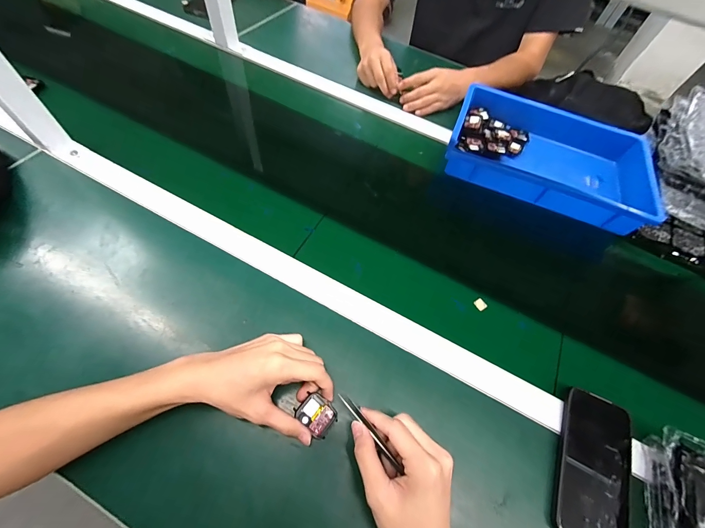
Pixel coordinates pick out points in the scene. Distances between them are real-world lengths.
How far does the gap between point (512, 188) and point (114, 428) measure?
2.168 feet

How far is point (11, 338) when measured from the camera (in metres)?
0.376

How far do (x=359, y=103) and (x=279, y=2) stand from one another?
0.538m

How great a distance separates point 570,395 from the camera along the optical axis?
0.384 meters

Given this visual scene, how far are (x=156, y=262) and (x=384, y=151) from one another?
1.482ft

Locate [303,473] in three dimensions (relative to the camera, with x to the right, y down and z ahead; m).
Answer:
(-0.054, 0.232, 0.335)

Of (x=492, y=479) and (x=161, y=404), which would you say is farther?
(x=492, y=479)

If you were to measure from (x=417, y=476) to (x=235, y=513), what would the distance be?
18.8 cm

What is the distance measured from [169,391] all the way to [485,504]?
1.190ft

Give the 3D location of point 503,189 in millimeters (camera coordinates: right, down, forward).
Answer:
(279, -137, 560)

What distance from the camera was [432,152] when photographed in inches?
24.58

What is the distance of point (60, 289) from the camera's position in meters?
0.404

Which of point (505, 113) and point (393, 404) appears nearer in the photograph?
point (393, 404)

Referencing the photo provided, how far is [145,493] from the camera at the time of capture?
30.5 cm

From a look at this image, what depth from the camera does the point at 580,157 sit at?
2.159 ft

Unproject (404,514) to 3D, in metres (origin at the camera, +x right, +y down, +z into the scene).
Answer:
(0.046, 0.223, 0.270)

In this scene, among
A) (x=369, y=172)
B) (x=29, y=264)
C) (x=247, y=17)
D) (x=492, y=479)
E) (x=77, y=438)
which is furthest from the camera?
(x=247, y=17)

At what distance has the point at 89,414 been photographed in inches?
11.47

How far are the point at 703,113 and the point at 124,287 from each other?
1.081m

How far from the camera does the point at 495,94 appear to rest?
2.105 ft

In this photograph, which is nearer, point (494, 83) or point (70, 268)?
point (70, 268)

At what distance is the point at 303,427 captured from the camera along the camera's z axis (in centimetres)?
33.5

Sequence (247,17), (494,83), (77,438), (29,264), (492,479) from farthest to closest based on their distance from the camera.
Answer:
(247,17)
(494,83)
(29,264)
(492,479)
(77,438)
